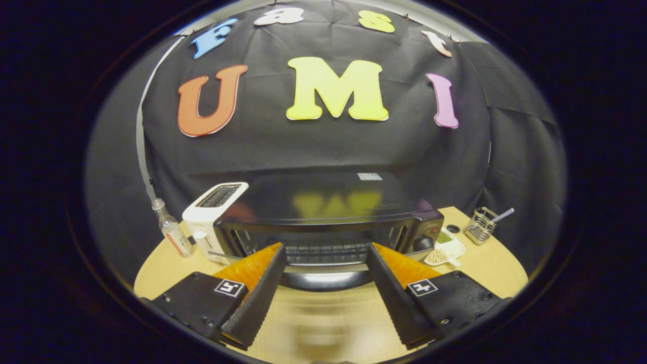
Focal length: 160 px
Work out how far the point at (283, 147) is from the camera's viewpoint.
Around 50.6 cm.
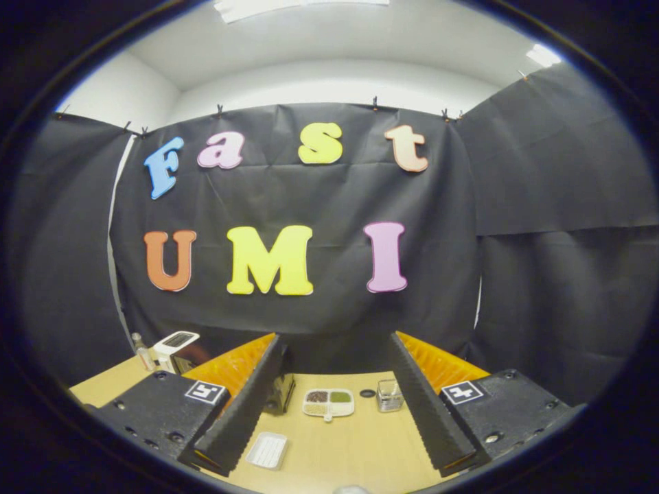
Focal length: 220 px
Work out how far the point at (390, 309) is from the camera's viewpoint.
Around 81.4 cm.
